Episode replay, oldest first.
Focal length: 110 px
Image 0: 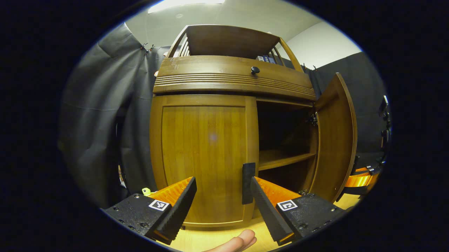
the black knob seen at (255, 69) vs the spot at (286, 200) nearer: the spot at (286, 200)
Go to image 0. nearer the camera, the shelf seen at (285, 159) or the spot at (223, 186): the spot at (223, 186)
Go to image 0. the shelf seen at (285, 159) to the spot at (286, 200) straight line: 28.9 cm
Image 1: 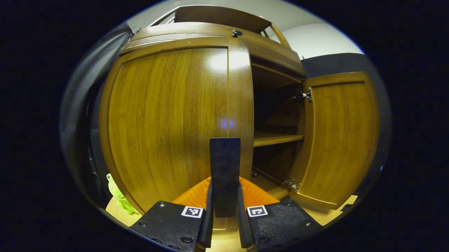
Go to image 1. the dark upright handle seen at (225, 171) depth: 10.9 cm
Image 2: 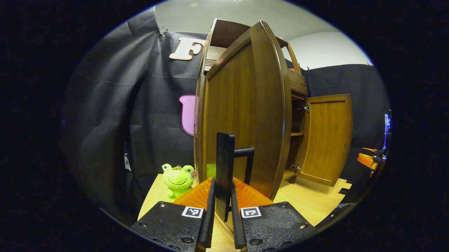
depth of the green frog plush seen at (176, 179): 36.5 cm
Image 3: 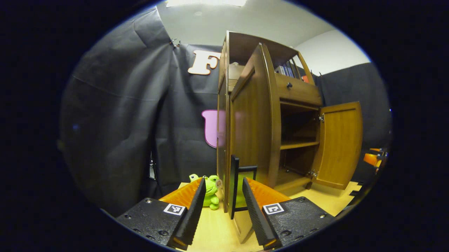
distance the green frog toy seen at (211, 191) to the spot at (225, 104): 42.8 cm
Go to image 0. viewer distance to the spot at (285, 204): 6.1 cm
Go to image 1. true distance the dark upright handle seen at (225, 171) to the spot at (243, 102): 10.7 cm
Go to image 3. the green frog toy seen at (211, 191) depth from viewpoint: 42.1 cm
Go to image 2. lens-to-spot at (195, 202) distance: 7.5 cm
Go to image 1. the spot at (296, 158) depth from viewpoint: 33.2 cm
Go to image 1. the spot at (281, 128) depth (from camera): 40.8 cm
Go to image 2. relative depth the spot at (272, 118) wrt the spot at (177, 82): -51.1 cm
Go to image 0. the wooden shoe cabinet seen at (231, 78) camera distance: 26.5 cm
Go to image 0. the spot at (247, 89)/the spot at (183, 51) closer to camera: the spot at (247, 89)
